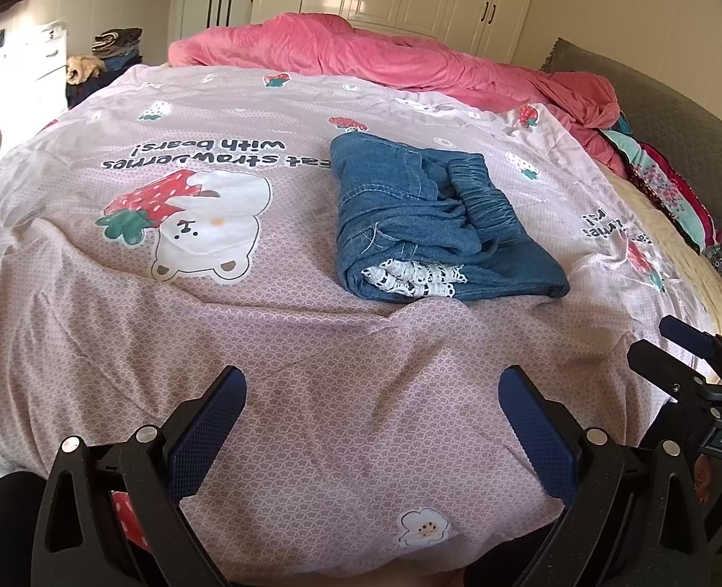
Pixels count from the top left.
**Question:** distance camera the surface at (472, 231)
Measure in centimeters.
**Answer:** 18.3 cm

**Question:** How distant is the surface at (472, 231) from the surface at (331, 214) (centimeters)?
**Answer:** 11.5 cm

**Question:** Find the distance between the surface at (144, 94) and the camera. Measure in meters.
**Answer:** 0.399 m

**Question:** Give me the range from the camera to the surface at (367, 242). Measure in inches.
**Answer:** 6.4 in

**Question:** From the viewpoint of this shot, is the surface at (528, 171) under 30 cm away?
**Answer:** no

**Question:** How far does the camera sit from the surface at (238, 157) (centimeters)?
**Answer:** 28.5 cm

